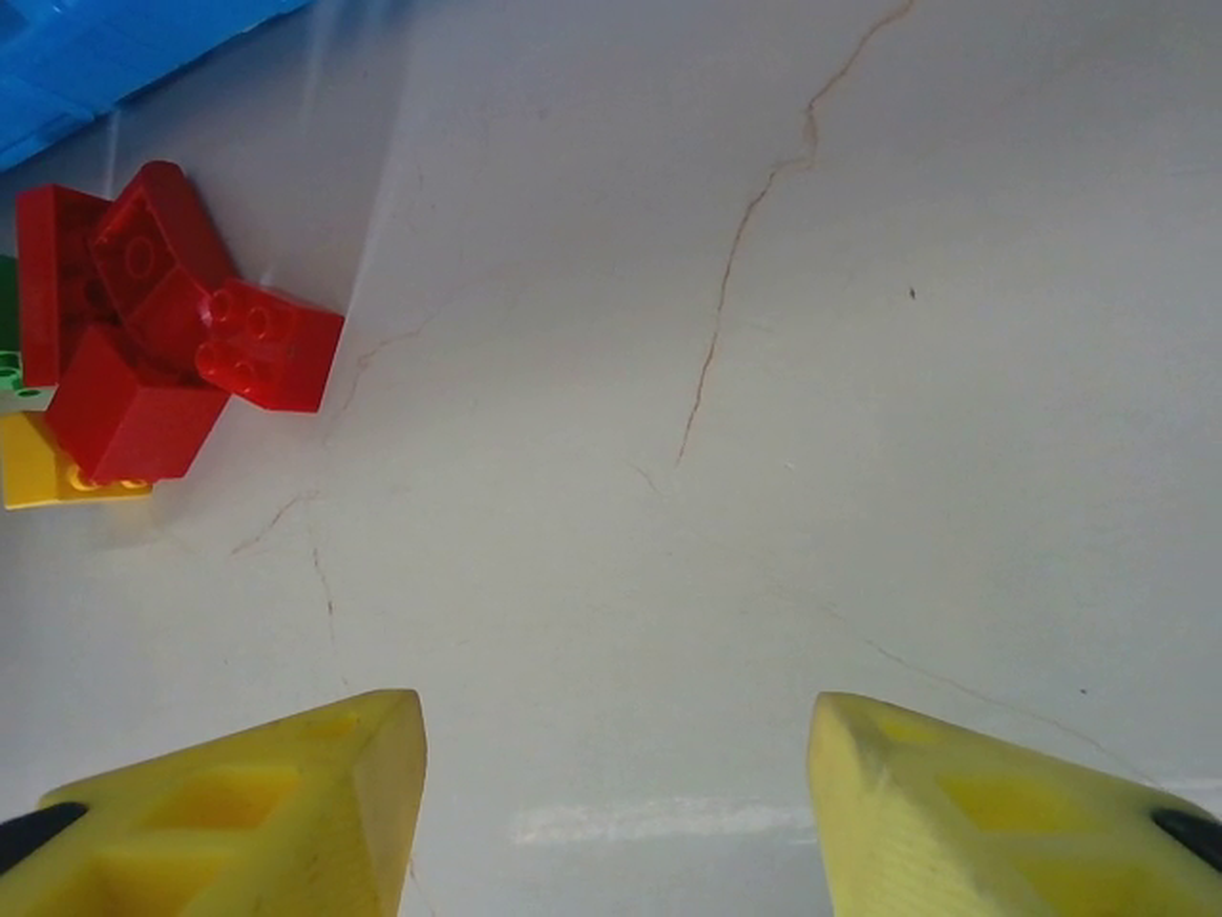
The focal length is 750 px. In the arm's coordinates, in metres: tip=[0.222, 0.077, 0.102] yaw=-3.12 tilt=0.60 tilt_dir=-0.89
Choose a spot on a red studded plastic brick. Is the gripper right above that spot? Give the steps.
Red studded plastic brick: at (270, 352)
Where the gripper would land: (766, 601)
Offset right in the picture ≈ -0.137 m
Offset up in the picture ≈ 0.063 m
Picture right, in the arm's axes = (cos(yaw), sin(yaw)) = (cos(-3.12), sin(-3.12)) = (-1.000, -0.022)
Picture up, in the arm's axes = (-sin(yaw), cos(yaw)) = (0.022, -1.000)
Move = offset right × picture right + offset up × picture up = -0.137 × (-1.000, -0.022) + 0.063 × (0.022, -1.000) = (0.138, -0.060) m
Target = tip + move = (0.222, 0.077) + (0.138, -0.060) = (0.360, 0.017) m
Length of the move = √(0.138² + (-0.060)²) = 0.150 m
Lined up (within 0.02 m)? 0.150 ≥ 0.02, so no
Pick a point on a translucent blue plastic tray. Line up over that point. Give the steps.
Translucent blue plastic tray: at (73, 56)
Where the gripper would land: (766, 601)
Offset right in the picture ≈ -0.185 m
Offset up in the picture ≈ 0.146 m
Picture right, in the arm's axes = (cos(yaw), sin(yaw)) = (cos(-3.12), sin(-3.12)) = (-1.000, -0.022)
Picture up, in the arm's axes = (-sin(yaw), cos(yaw)) = (0.022, -1.000)
Move = offset right × picture right + offset up × picture up = -0.185 × (-1.000, -0.022) + 0.146 × (0.022, -1.000) = (0.188, -0.142) m
Target = tip + move = (0.222, 0.077) + (0.188, -0.142) = (0.410, -0.065) m
Length of the move = √(0.188² + (-0.142)²) = 0.236 m
Lined up already (within 0.02 m)? 0.236 ≥ 0.02, so no
